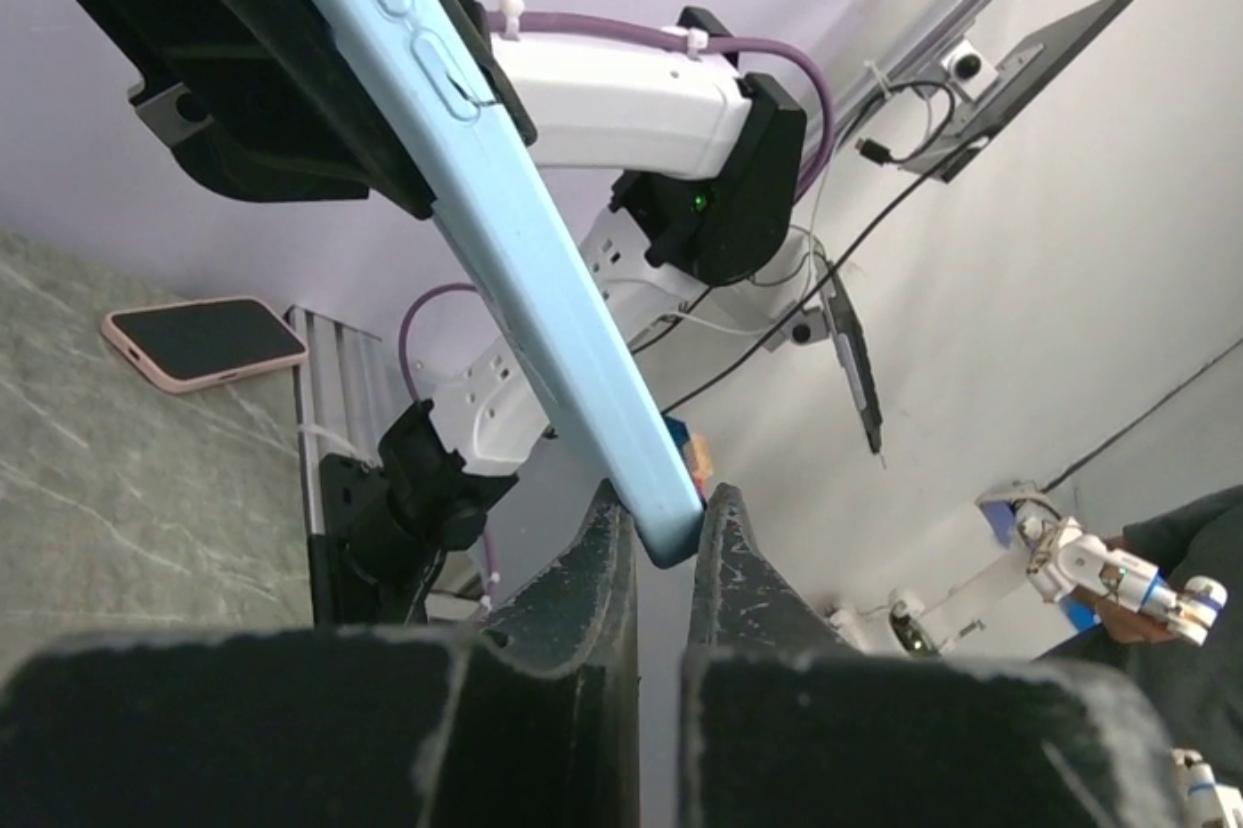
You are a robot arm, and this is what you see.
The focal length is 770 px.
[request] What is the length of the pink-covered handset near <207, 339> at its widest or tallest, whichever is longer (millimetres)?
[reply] 144 mm end to end.
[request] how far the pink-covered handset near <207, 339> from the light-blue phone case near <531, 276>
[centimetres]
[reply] About 62.0 cm.
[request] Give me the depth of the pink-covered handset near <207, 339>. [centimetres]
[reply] Depth: 60.6 cm.
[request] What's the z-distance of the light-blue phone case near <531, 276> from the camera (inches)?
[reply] Approximately 4.5 in.
